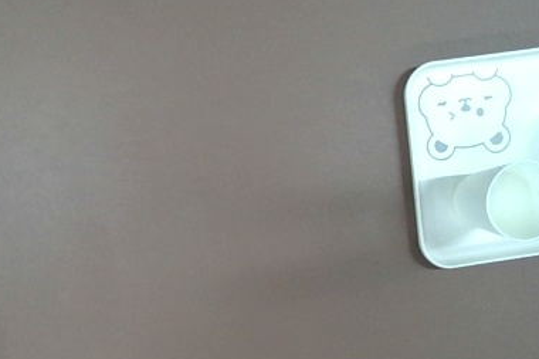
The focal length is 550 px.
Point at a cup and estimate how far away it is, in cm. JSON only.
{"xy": [515, 200], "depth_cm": 52.6}
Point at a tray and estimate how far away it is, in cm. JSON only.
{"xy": [524, 105], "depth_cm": 59.1}
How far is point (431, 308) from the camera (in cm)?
60.9
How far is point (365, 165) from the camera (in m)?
0.593
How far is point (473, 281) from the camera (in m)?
0.608
